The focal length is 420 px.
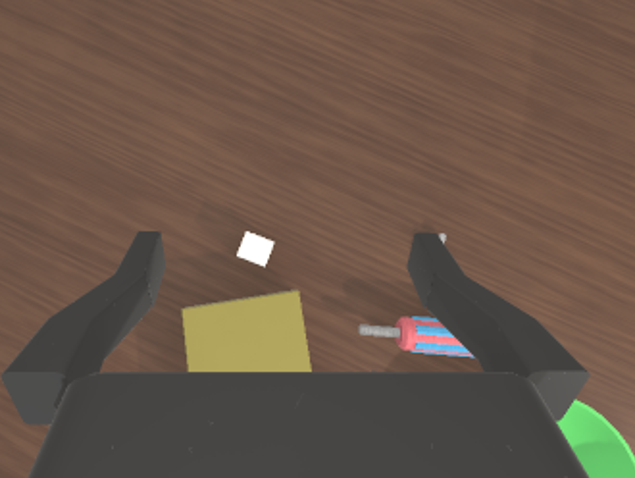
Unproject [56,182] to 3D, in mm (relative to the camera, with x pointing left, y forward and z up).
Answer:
(226, 337, 49)

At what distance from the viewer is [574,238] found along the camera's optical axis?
1.317 ft

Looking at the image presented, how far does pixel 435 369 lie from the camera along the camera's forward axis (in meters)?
0.372

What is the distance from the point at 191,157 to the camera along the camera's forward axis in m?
0.357

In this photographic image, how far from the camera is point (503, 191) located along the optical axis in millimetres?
396

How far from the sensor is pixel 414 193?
0.384 metres

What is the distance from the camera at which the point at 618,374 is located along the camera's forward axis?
39.5cm

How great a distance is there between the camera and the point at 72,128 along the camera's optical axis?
13.50 inches

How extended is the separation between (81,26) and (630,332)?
55.6cm

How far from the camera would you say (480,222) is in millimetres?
390

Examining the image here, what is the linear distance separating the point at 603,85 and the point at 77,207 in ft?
1.638

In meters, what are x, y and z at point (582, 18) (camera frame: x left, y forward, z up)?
(-0.260, 0.426, 0.222)

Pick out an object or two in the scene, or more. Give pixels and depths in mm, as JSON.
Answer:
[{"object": "block", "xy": [254, 249], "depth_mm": 340}, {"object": "screwdriver", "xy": [420, 336], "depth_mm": 347}]
